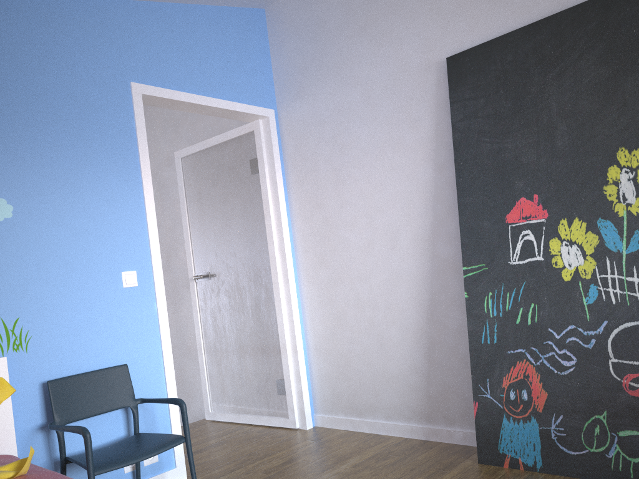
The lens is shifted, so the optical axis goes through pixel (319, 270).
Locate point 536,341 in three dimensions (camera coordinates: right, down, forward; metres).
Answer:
(0.97, 0.32, 2.47)

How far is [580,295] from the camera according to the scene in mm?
2347

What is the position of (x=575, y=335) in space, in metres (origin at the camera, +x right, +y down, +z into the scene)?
(1.09, 0.28, 2.36)

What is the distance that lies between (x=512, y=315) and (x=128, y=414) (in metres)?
1.91

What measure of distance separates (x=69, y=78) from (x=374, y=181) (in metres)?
1.68

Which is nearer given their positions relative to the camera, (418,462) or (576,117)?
(576,117)

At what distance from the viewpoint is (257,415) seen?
3.88 m

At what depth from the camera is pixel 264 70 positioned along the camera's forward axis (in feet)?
12.0

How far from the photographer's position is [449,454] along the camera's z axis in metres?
2.82

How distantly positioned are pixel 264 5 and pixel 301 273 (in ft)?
5.89

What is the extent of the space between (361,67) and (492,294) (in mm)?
1543

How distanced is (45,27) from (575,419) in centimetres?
300

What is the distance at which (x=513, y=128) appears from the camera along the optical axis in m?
2.57

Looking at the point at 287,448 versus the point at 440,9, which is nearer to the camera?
the point at 440,9

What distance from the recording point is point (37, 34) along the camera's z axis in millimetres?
2601

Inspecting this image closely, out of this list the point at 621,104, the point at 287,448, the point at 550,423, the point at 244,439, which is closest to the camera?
the point at 621,104

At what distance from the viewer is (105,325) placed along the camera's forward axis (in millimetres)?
2698

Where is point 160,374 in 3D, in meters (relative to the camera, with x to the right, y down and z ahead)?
(-0.83, 0.55, 2.89)

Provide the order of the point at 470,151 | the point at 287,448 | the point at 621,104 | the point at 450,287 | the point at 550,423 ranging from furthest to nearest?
the point at 287,448
the point at 450,287
the point at 470,151
the point at 550,423
the point at 621,104

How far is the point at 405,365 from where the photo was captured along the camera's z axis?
316cm

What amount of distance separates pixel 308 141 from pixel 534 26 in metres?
1.50

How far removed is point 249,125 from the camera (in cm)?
373

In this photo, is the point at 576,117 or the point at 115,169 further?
the point at 115,169
